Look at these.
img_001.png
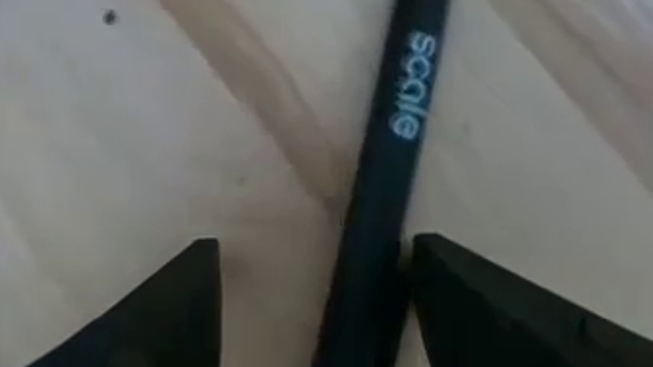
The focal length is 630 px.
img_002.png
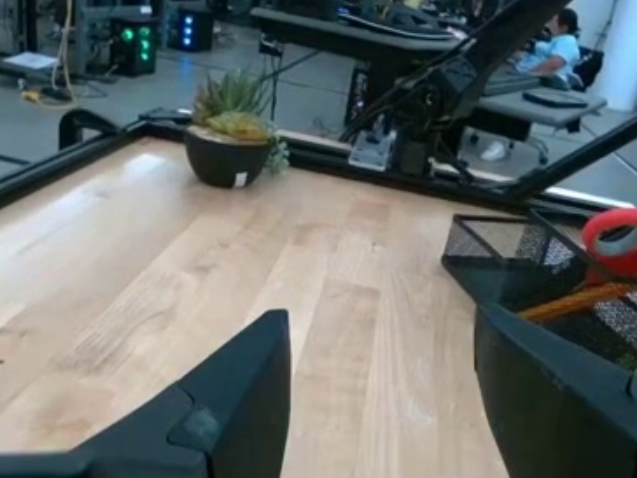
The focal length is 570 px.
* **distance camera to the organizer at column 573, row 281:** 0.41 meters
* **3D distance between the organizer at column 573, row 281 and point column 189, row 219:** 0.35 meters
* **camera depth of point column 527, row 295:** 0.45 meters
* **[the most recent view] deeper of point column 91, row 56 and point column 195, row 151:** point column 91, row 56
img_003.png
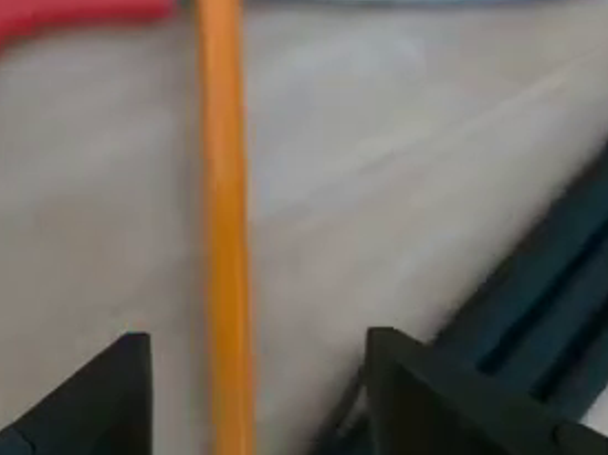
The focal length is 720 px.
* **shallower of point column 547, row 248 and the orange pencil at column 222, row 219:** the orange pencil at column 222, row 219
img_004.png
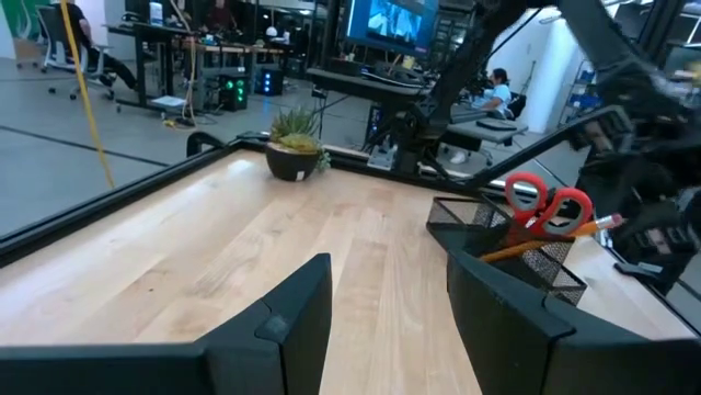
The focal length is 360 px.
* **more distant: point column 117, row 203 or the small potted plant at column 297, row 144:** the small potted plant at column 297, row 144
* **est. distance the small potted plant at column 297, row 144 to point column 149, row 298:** 0.37 meters
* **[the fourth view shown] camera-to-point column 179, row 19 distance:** 3.57 meters
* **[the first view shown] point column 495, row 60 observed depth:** 0.12 meters
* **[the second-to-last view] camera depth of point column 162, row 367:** 0.13 meters
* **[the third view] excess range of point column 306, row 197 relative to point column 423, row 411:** 0.05 meters
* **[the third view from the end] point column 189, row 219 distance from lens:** 0.55 meters
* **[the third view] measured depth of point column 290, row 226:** 0.14 meters
